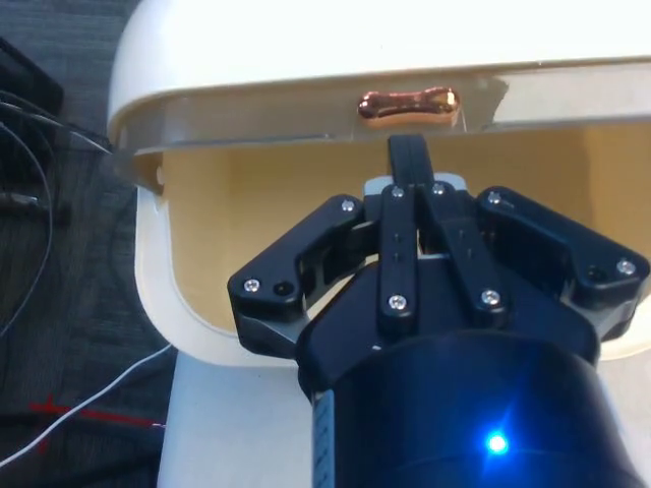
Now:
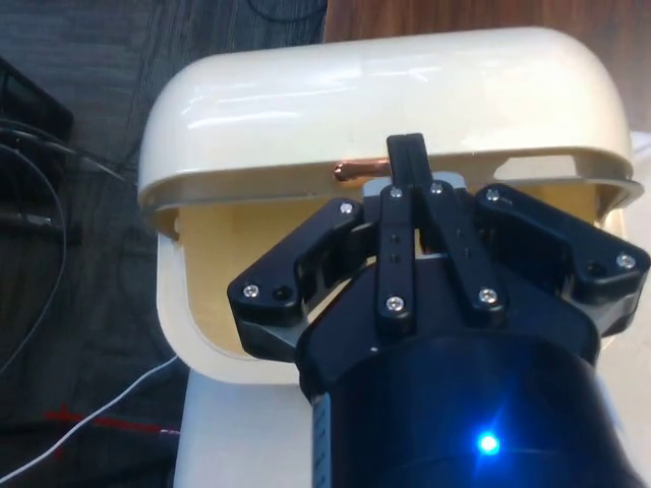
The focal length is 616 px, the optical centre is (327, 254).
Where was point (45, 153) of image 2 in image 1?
[33, 128]
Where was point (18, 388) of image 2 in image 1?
[2, 377]
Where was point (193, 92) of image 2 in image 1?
out of view
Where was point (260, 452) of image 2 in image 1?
[259, 451]
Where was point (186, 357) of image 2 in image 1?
[171, 336]
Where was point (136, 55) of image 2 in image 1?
hidden
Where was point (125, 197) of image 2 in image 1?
[118, 177]
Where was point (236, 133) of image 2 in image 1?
[232, 40]
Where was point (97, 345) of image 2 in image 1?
[86, 332]
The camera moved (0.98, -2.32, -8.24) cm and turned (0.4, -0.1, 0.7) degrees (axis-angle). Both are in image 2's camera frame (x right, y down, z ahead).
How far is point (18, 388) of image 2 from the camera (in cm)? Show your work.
Match in image 1: (2, 377)
Lens distortion: small
Corrected for the turn = (2, 377) rotated by (-0.4, 0.1, -0.7) degrees = (4, 385)
Parallax in x = 4 - 18 = -14 px
Pixels from centre = 4 - 327 = -323 px
Depth = (focal length * move right - pixels from centre * move ahead) / parallax = (616 * 0.98 - (-323) * (-8.24)) / (-14) = (603.68 - 2661.52) / (-14) = -2057.84 / (-14) = 147.0 cm
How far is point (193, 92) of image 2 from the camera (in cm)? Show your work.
Match in image 1: out of view, so can't triangulate
Depth by eye ≈ 38.2 cm
